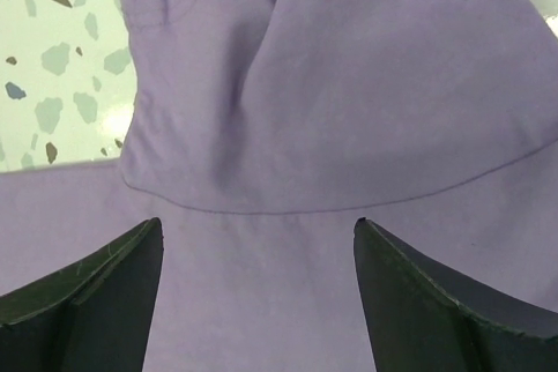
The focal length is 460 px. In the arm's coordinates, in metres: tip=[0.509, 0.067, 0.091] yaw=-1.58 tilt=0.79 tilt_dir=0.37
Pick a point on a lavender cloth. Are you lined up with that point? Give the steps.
Lavender cloth: pixel (386, 84)
Going straight down, the gripper lands at: (313, 190)
Error right in the image ≈ 0.034 m
Error up in the image ≈ 0.048 m
Image right, in the arm's axes = (cos(yaw), sin(yaw)) = (cos(-1.58), sin(-1.58)) = (-0.009, -1.000)
Image up, in the arm's axes = (-sin(yaw), cos(yaw)) = (1.000, -0.009)
Move = error right × image right + error up × image up = 0.034 × (-0.009, -1.000) + 0.048 × (1.000, -0.009) = (0.048, -0.034) m
Goal = tip + move = (0.509, 0.067) + (0.048, -0.034) = (0.557, 0.033) m
Length of the move = √(0.048² + (-0.034)²) = 0.059 m
Lined up (within 0.02 m)? 0.059 ≥ 0.02, so no
